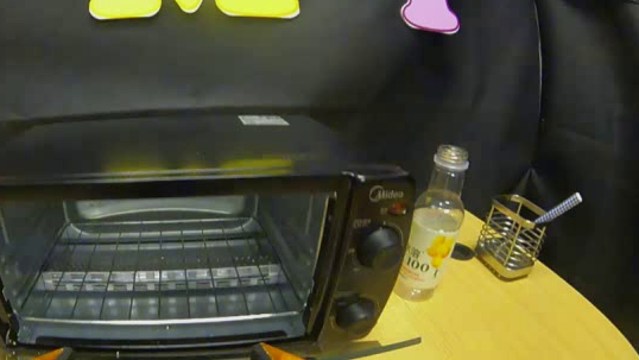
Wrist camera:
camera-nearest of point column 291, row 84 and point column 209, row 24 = point column 209, row 24
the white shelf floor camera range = not found
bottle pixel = column 435, row 228
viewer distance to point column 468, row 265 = 49 centimeters
